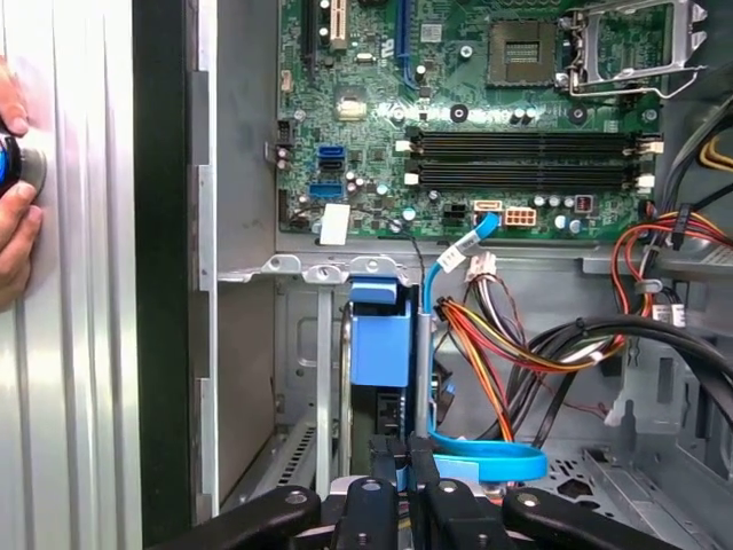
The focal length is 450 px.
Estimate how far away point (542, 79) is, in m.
0.289
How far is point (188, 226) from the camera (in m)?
0.157
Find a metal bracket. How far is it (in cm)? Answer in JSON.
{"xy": [584, 73], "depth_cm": 28.4}
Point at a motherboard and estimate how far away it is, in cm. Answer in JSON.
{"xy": [431, 115], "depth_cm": 29.9}
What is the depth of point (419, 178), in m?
0.296
